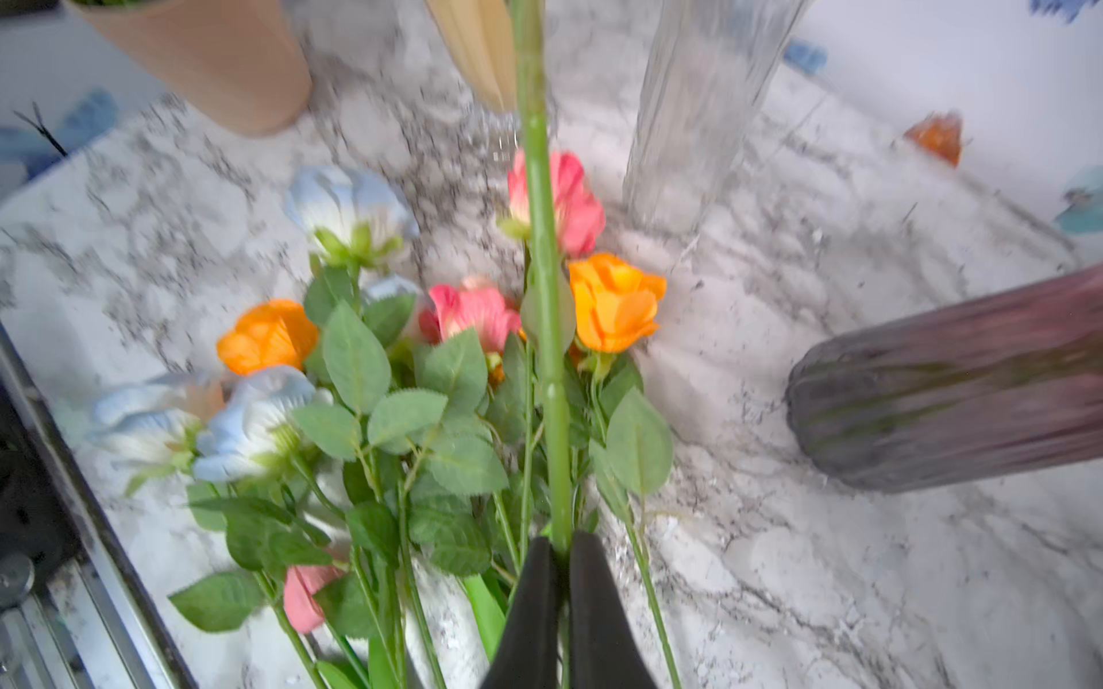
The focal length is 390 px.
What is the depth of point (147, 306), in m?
0.336
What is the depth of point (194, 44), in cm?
28.8
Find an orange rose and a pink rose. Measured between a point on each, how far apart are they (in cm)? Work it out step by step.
Orange rose: pixel (273, 336), depth ≈ 26.4 cm
Pink rose: pixel (579, 213), depth ≈ 26.5 cm
Offset in the image plane ≈ 22.4 cm
Depth offset = 26.5 - 26.4 = 0.1 cm
Straight-line distance = √(offset in the image plane² + depth offset²) = √(22.4² + 0.1²) = 22.4 cm
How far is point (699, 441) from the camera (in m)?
0.290
